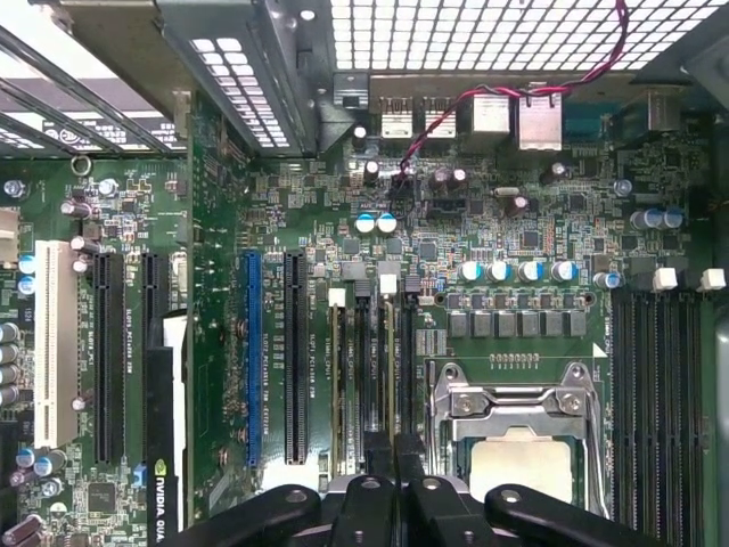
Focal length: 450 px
**Question:** How much farther than the spot at pixel (384, 60) is the spot at pixel (705, 478) from the camera?
A) 59 mm B) 39 mm
**Answer:** B) 39 mm

**Question:** Can you see whether the spot at pixel (434, 501) or the socket at pixel (513, 450) is farther from the camera?
A) the spot at pixel (434, 501) B) the socket at pixel (513, 450)
**Answer:** B) the socket at pixel (513, 450)

**Question:** How far does the camera sit from the spot at pixel (709, 68)?
A) 904 mm B) 273 mm C) 497 mm D) 150 mm
**Answer:** D) 150 mm

